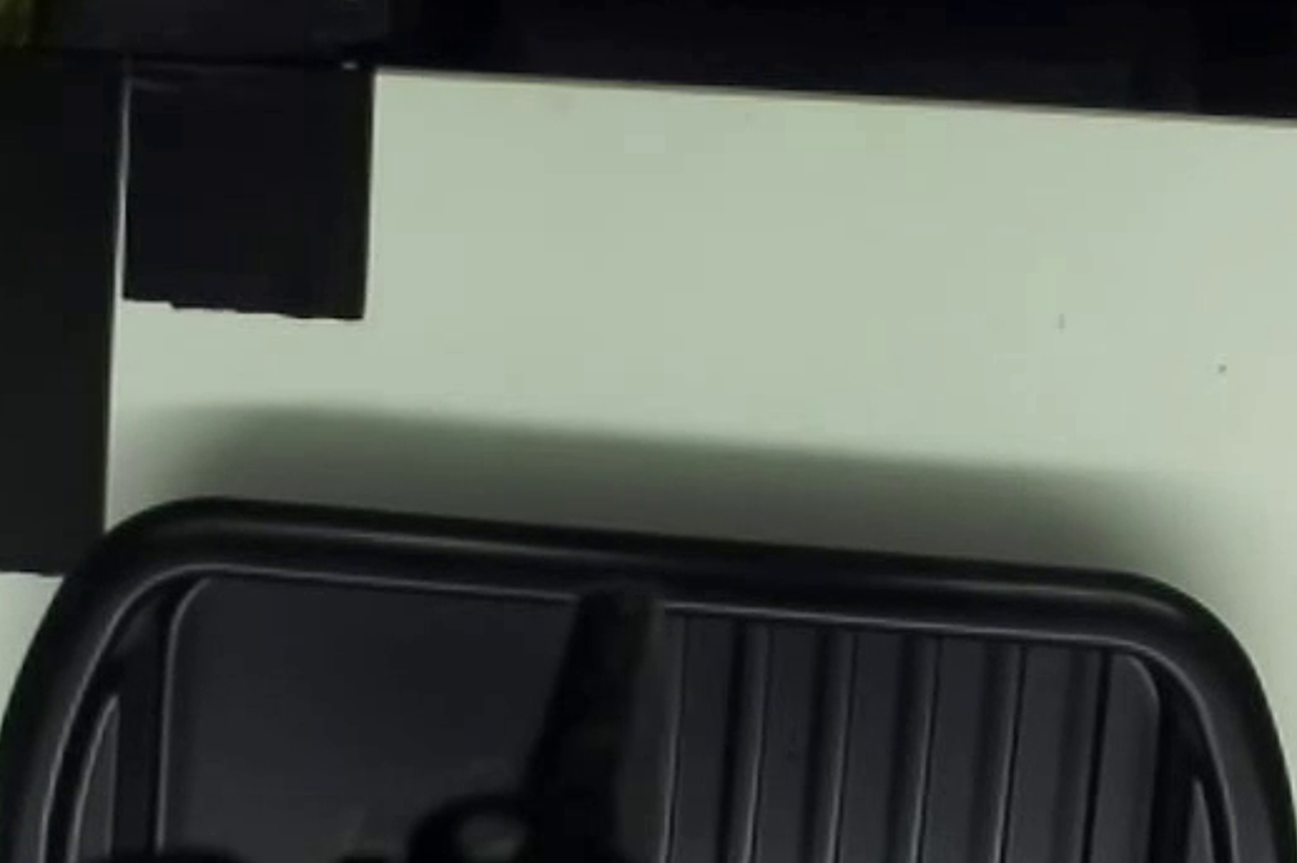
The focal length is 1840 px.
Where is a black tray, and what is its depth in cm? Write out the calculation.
Pixel: (957, 773)
Endpoints: (6, 720), (1294, 849)
Apparent span = √((1294 − 6)² + (849 − 720)²) = 1294 px
Real span ≈ 25.2 cm
Distance = focal length × real span ÷ apparent span = 1840 × 25.2 ÷ 1294 = 35.8 cm
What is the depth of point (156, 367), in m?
0.38
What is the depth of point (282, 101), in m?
0.37
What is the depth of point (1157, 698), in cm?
37.7
